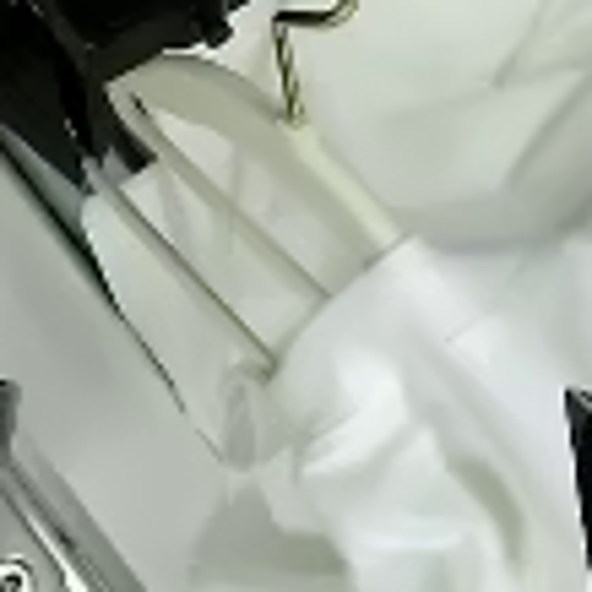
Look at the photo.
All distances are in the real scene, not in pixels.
**Question:** What's the spatial distance between pixel 583,46 and pixel 350,35? A rough figure will do.
**Answer:** 0.09 metres

**Question:** Work out how far pixel 350,35 is from the camera's viewpoint. A rough figure will do.
**Answer:** 0.52 metres

**Question:** From this vantage point, how far off is pixel 73,290? A rough figure will do.
**Answer:** 0.56 metres

**Question:** Distance of pixel 562,13 from the lens? A rough figure will do.
**Answer:** 0.50 metres

